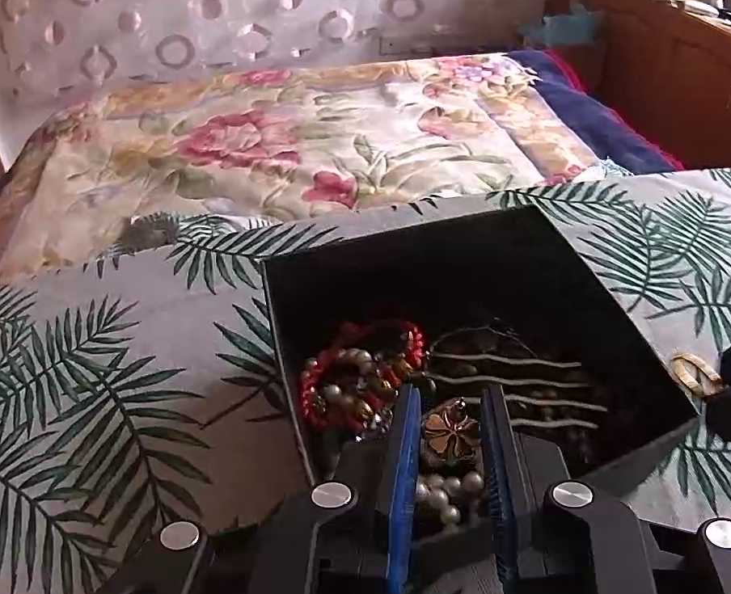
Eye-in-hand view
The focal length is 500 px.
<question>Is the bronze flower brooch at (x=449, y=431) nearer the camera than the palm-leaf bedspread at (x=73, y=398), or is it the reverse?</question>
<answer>the bronze flower brooch</answer>
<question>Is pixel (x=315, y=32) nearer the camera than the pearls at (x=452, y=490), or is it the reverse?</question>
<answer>the pearls at (x=452, y=490)</answer>
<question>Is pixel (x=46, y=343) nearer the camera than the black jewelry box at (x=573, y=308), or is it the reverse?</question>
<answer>the black jewelry box at (x=573, y=308)</answer>
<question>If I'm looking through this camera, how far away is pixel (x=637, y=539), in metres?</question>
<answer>0.061 m</answer>
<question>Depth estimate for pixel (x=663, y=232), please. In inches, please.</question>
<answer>11.4 in</answer>
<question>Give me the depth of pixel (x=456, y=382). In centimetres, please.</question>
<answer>19.4 cm</answer>
